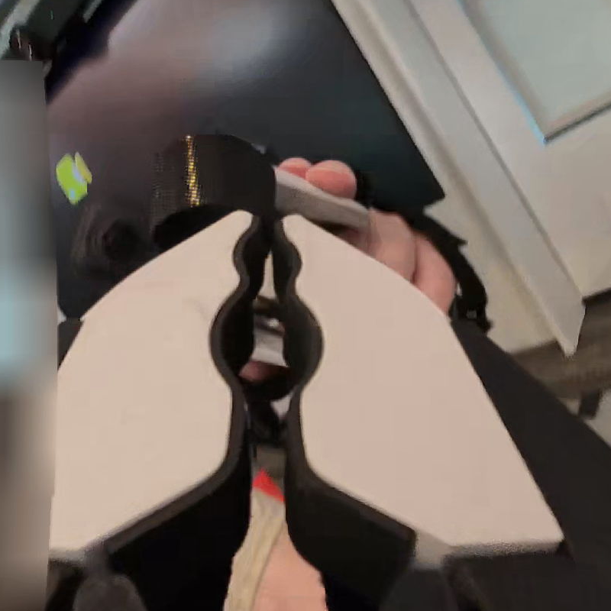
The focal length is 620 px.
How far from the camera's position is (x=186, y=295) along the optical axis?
101 mm

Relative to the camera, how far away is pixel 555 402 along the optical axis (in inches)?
3.34

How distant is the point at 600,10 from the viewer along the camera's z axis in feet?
7.87

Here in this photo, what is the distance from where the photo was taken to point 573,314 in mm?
2719

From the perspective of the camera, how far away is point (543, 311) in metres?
2.55

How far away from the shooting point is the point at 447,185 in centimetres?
270.2

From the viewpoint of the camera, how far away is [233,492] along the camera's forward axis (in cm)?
7.6

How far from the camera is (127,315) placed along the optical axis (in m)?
0.10
